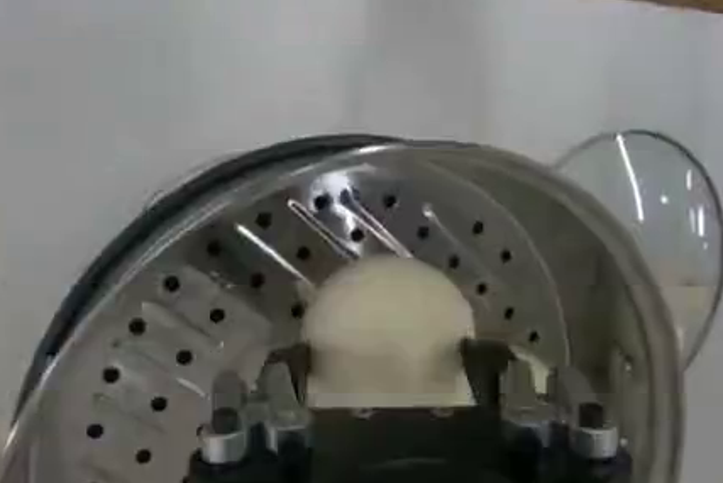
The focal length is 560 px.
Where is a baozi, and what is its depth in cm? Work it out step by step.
Location: (386, 329)
Edge pixels: (302, 331), (474, 331)
Span in the image = 474 − 302 = 172 px
True span ≈ 6.6 cm
Distance from the camera = focal length × true span / span in the image = 560 × 6.6 / 172 = 21.5 cm
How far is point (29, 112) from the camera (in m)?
0.333
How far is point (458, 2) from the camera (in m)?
0.437
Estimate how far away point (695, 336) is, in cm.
58.2
